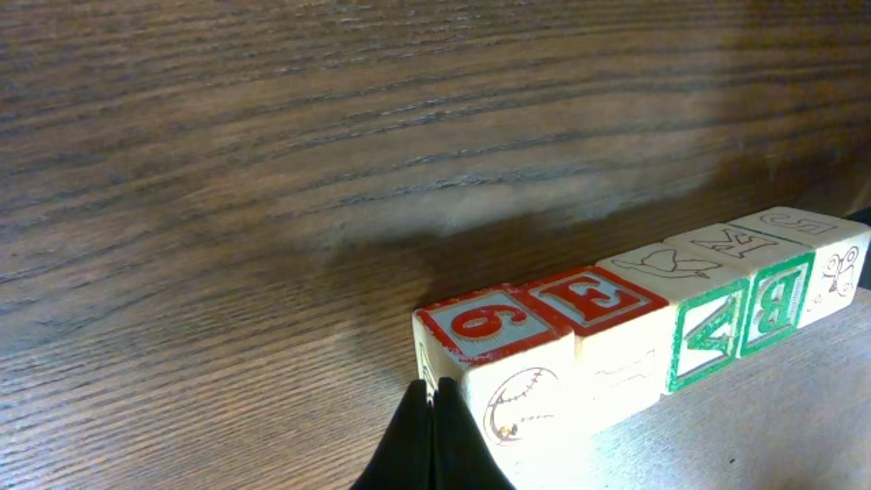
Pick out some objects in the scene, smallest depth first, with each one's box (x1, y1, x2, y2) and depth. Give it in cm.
1. wooden alphabet block: [412, 286, 574, 457], 9.4 cm
2. wooden alphabet block: [517, 267, 671, 431], 10.5 cm
3. wooden alphabet block: [596, 244, 750, 393], 11.5 cm
4. wooden alphabet block: [664, 223, 815, 357], 12.7 cm
5. wooden alphabet block: [729, 207, 871, 328], 13.9 cm

